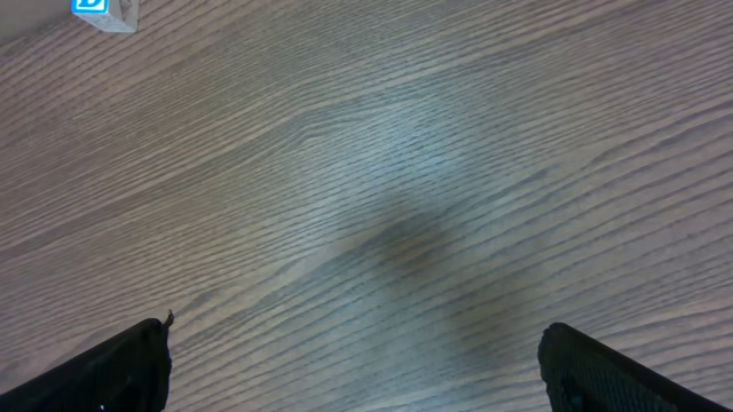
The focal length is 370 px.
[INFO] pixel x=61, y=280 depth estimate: 30.4 centimeters
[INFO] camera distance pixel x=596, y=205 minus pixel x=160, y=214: -4.0 centimeters
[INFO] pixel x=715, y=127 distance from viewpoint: 24.3 centimeters
